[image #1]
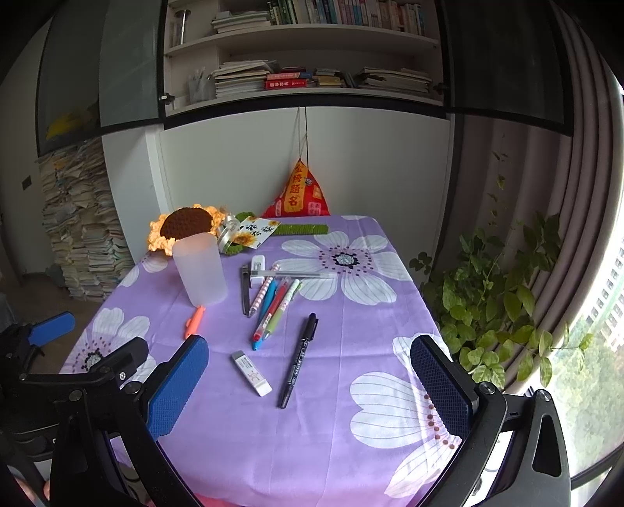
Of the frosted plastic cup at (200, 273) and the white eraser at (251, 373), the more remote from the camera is the frosted plastic cup.
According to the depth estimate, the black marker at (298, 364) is 255 mm from the camera.
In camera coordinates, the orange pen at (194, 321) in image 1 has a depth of 307 mm.
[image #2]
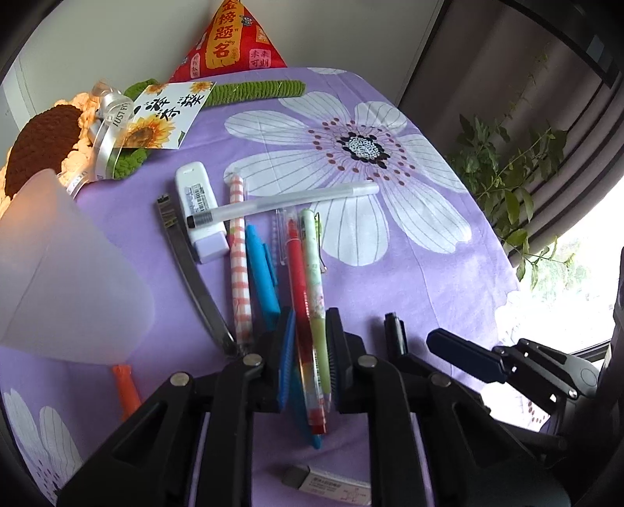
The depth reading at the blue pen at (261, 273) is 139 mm.
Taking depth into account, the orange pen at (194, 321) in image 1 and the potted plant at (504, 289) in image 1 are 684 mm apart.
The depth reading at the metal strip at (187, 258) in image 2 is 136 mm.
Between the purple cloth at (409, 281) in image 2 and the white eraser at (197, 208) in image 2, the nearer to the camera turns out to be the white eraser.
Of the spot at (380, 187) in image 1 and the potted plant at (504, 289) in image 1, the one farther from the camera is the spot at (380, 187) in image 1.
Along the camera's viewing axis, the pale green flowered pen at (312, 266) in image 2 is 143 mm out.
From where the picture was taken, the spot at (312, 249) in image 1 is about 487 mm away.
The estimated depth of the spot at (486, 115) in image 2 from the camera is 444 mm.
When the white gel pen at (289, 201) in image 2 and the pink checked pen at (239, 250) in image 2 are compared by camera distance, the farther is the white gel pen.
